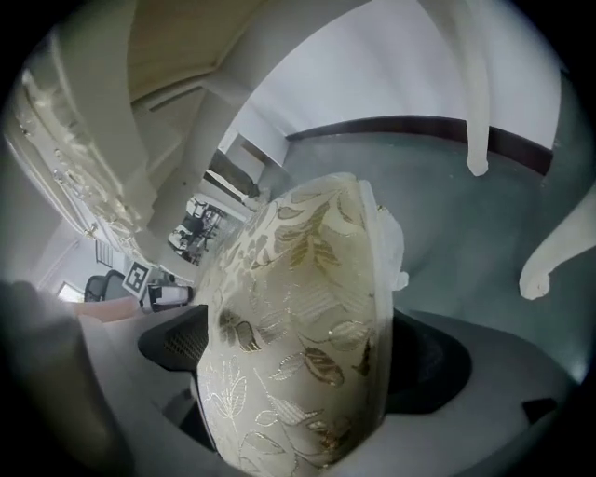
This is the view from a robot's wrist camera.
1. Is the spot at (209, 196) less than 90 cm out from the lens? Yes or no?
Yes.
